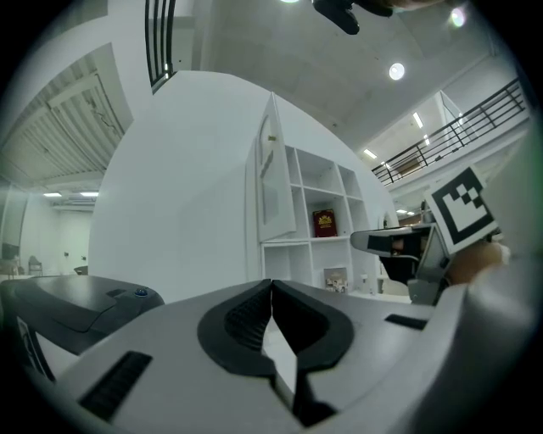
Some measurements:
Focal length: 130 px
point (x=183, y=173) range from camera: 762 mm
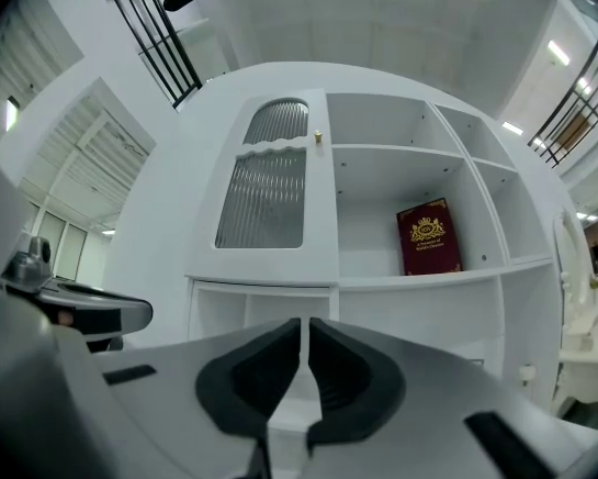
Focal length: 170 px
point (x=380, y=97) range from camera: 455 mm
